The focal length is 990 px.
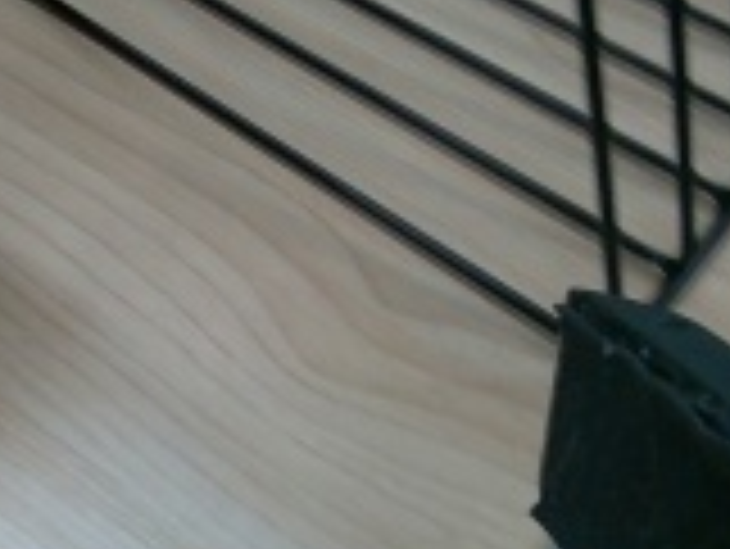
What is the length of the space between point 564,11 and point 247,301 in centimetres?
14.3

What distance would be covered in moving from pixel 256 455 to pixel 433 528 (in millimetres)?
37

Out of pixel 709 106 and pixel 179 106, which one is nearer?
pixel 179 106

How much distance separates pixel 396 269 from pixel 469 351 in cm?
2.6

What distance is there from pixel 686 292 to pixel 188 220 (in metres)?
0.117

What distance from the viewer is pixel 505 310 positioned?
0.233 m

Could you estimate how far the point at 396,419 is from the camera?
0.211 meters

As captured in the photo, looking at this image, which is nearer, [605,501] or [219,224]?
[605,501]

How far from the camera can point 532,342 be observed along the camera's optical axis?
229mm

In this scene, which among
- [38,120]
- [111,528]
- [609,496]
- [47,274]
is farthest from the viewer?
[38,120]

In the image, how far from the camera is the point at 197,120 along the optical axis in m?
0.254

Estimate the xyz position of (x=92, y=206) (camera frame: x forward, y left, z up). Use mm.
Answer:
(231, 66, 17)

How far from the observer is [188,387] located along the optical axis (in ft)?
0.675

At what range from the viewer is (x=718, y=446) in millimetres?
82

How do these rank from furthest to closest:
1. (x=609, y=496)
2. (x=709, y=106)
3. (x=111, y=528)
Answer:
(x=709, y=106) > (x=111, y=528) > (x=609, y=496)

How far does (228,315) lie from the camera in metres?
0.219

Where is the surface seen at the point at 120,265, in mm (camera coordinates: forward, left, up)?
(222, 56, 2)

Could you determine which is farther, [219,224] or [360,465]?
[219,224]

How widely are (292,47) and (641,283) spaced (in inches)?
4.28

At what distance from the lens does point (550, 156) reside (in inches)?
10.46

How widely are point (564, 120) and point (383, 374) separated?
3.84 inches

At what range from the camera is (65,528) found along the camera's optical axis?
0.182m

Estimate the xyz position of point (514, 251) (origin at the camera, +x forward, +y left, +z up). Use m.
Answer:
(0.244, -0.034, 0.005)
